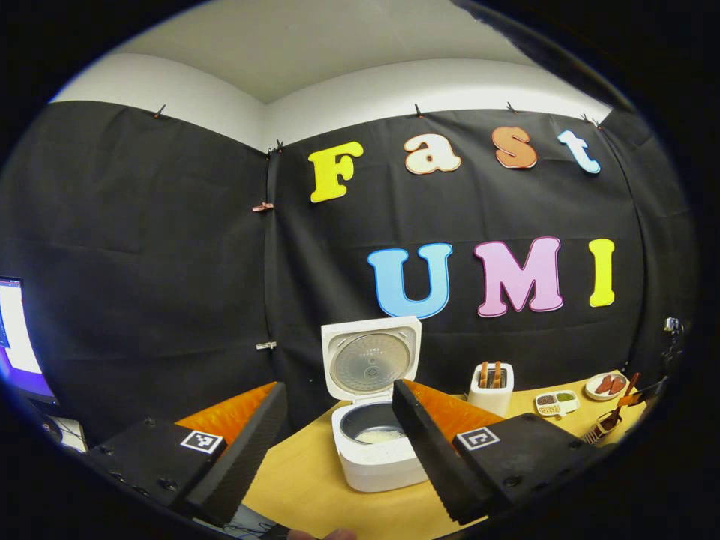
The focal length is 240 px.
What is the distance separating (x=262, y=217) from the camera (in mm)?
1118

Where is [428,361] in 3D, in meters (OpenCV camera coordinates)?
(0.279, 0.406, 0.859)

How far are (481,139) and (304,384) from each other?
1.523 m

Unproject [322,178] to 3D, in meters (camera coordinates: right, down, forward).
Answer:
(-0.166, -0.492, 1.056)

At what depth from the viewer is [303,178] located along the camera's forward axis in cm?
109.1

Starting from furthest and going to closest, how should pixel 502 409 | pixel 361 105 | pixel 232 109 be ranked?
pixel 232 109, pixel 361 105, pixel 502 409

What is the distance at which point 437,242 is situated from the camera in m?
0.882

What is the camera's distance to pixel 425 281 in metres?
0.888

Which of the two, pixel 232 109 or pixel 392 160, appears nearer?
pixel 392 160

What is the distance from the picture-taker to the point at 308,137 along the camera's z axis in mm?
1106

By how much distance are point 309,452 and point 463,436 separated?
2.041 ft

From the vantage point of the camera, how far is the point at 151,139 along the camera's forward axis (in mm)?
557

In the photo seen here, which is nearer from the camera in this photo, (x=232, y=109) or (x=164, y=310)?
(x=164, y=310)

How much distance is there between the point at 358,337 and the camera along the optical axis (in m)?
0.527

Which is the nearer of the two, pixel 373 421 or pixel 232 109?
pixel 373 421

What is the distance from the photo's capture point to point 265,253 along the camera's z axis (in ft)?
3.613

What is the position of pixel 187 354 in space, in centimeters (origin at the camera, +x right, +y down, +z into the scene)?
(-63.0, 36.3, 67.4)

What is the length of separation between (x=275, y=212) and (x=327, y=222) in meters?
0.309

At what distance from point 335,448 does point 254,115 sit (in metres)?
2.217

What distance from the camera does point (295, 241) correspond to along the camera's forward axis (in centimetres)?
107.2

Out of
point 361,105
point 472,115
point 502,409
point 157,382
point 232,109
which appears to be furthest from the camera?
point 232,109

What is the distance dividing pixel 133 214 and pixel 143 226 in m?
0.073

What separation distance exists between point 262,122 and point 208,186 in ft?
3.364
